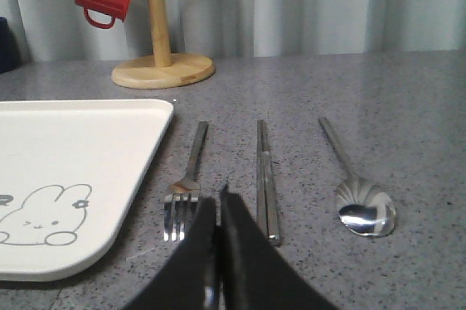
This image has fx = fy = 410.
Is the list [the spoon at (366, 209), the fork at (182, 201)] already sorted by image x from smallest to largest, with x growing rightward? no
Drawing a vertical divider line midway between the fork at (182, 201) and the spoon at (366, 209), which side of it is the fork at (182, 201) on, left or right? left
